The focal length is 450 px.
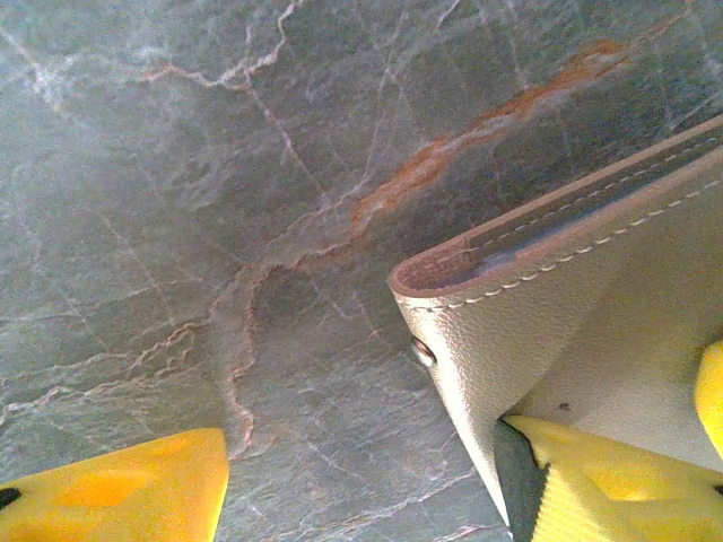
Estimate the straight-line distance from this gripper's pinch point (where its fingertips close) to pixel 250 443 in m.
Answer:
0.03

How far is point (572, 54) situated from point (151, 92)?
6.6cm

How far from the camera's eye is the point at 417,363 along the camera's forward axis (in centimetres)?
9.7

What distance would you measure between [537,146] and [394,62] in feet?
0.10

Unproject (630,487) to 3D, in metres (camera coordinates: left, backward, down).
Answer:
(-0.043, -0.068, 0.033)

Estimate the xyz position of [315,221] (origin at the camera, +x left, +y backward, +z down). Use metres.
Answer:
(0.007, -0.078, -0.009)

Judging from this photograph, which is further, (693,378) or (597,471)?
(693,378)

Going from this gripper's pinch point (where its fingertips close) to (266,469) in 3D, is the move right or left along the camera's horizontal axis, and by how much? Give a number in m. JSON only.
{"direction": "left", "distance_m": 0.022}

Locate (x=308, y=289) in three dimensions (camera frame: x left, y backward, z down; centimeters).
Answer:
(0.9, -8.4, 0.3)

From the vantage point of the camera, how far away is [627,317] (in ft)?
0.26

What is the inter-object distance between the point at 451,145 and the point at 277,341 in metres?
0.05

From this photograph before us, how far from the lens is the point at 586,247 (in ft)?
0.23

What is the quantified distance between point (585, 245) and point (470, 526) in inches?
3.92

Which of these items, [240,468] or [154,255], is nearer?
[154,255]

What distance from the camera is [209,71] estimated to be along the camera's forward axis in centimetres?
6.4

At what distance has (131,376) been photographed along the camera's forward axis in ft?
0.28

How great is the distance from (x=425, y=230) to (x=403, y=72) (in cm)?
2.7

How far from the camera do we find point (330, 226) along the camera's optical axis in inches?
3.10

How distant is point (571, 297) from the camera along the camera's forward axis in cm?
7.5

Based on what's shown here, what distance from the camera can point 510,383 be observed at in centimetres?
8.2

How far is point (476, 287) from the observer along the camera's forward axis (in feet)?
0.23

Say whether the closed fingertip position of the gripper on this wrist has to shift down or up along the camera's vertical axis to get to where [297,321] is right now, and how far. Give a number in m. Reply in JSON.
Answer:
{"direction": "up", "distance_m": 0.025}

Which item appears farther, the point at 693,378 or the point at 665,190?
the point at 693,378

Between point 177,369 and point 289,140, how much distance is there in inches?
1.96

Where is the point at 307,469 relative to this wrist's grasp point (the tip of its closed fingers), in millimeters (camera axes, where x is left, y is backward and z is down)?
(13, -13, 13)
